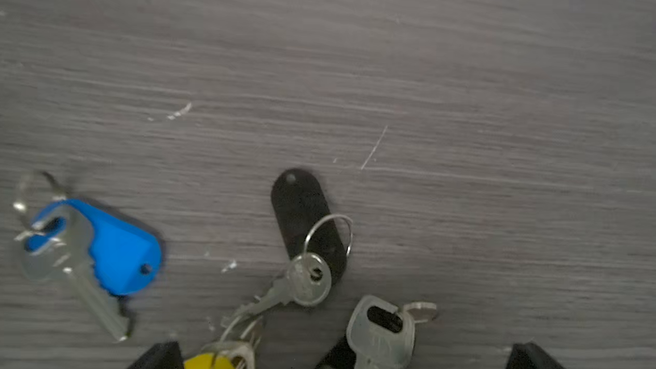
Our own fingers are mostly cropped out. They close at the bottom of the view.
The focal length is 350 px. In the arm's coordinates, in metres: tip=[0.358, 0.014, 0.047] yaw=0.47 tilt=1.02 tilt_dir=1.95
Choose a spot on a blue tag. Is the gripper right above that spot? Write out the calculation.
Blue tag: pixel (125, 250)
Going straight down, the gripper lands at: (344, 365)
Error right in the picture: about -0.084 m
Error up in the picture: about 0.034 m
Picture right, in the arm's axes = (cos(yaw), sin(yaw)) = (cos(0.47), sin(0.47)) = (0.892, 0.453)
Picture up, in the arm's axes = (-sin(yaw), cos(yaw)) = (-0.453, 0.892)
Move = error right * picture right + error up * picture up = -0.084 * (0.892, 0.453) + 0.034 * (-0.453, 0.892) = (-0.090, -0.008) m
New position = tip + move = (0.358, 0.014) + (-0.090, -0.008) = (0.268, 0.006) m
Length of the move = sqrt((-0.090)^2 + (-0.008)^2) = 0.090 m
Lined up (within 0.02 m)? 0.090 >= 0.02, so no
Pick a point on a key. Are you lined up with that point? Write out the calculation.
Key: pixel (381, 325)
Going straight down, the gripper lands at: (344, 365)
Error right in the picture: about 0.014 m
Error up in the picture: about 0.012 m
Picture right, in the arm's axes = (cos(yaw), sin(yaw)) = (cos(0.47), sin(0.47)) = (0.892, 0.453)
Picture up, in the arm's axes = (-sin(yaw), cos(yaw)) = (-0.453, 0.892)
Move = error right * picture right + error up * picture up = 0.014 * (0.892, 0.453) + 0.012 * (-0.453, 0.892) = (0.007, 0.017) m
New position = tip + move = (0.358, 0.014) + (0.007, 0.017) = (0.365, 0.031) m
Length of the move = sqrt(0.007^2 + 0.017^2) = 0.018 m
Lined up (within 0.02 m)? 0.018 < 0.02, so yes
